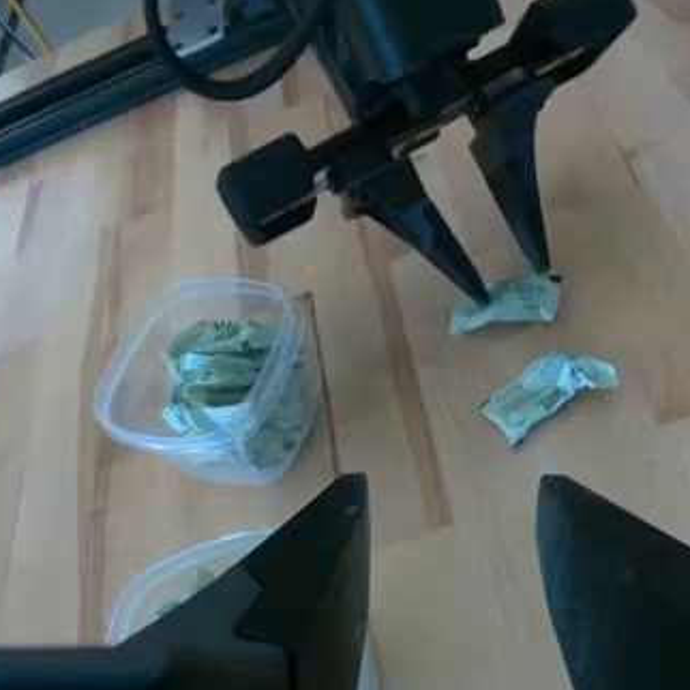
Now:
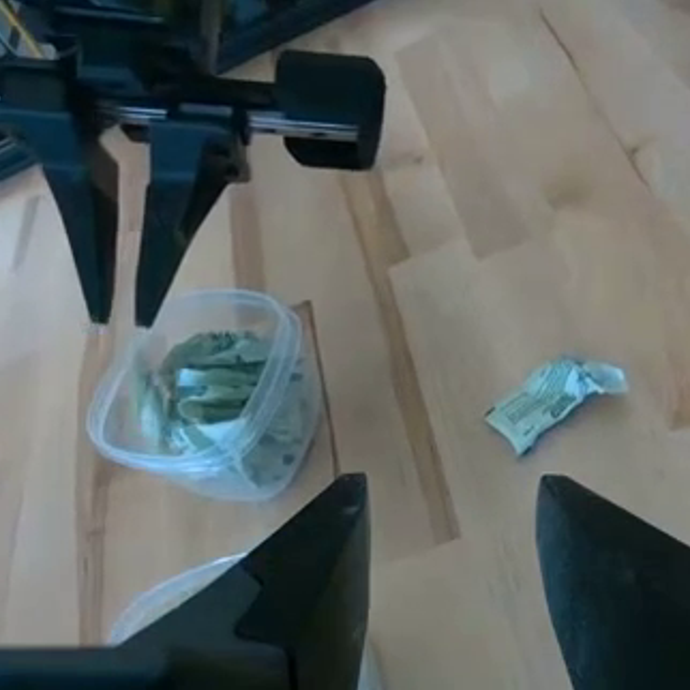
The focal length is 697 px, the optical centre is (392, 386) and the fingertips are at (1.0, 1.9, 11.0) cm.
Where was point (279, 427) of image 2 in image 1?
[280, 414]
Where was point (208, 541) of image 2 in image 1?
[208, 522]
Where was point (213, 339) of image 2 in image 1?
[215, 328]
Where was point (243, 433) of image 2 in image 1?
[246, 418]
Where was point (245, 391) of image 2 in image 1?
[249, 377]
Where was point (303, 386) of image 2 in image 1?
[304, 375]
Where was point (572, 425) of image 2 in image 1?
[563, 418]
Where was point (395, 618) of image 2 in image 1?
[389, 607]
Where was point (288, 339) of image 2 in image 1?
[291, 329]
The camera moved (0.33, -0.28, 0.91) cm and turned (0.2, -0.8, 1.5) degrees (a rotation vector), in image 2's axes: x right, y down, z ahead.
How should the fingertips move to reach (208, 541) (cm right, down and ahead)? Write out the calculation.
In image 1: (208, 522)
Lens distortion: small, but the parallax is too slight for a reliable depth
Depth by eye: about 30.3 cm
Right of the camera = (x - centre x) * depth / focal length = (208 - 392) * 30.3 / 697 = -8.0 cm
Down from the camera = (y - centre y) * depth / focal length = (541 - 386) * 30.3 / 697 = 6.7 cm
From the fingertips = (right, down, depth) - fingertips = (-8.0, 6.7, 30.3) - (1.0, 1.9, 11.0) = (-9.0, 4.8, 19.3) cm
Between the fingers? no
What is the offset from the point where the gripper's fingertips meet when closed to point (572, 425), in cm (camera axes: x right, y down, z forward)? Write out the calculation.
In image 1: (563, 418)
Lens distortion: small
Corrected for the turn = (563, 418) rotated by (-0.2, 0.8, -1.5) degrees = (574, 416)
Parallax in y = 416 - 425 = -9 px, too small to triangulate
Depth by eye: about 26.5 cm
Right of the camera = (x - centre x) * depth / focal length = (572 - 392) * 26.5 / 697 = 6.8 cm
Down from the camera = (y - centre y) * depth / focal length = (425 - 386) * 26.5 / 697 = 1.5 cm
From the fingertips = (right, down, depth) - fingertips = (6.8, 1.5, 26.5) - (1.0, 1.9, 11.0) = (5.8, -0.4, 15.5) cm
Between the fingers? no
